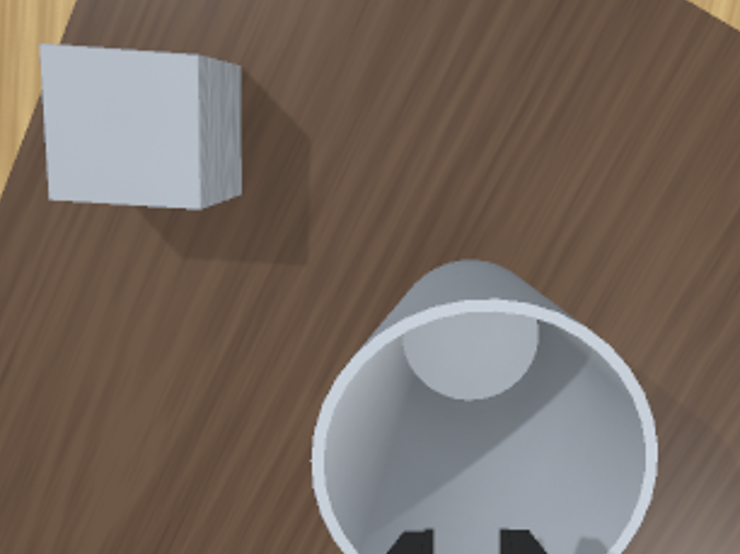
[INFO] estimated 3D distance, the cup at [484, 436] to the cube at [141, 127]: 15.7 centimetres
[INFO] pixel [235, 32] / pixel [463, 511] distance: 18.7 centimetres
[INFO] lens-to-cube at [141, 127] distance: 23.4 centimetres
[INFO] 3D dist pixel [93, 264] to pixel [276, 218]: 7.4 centimetres
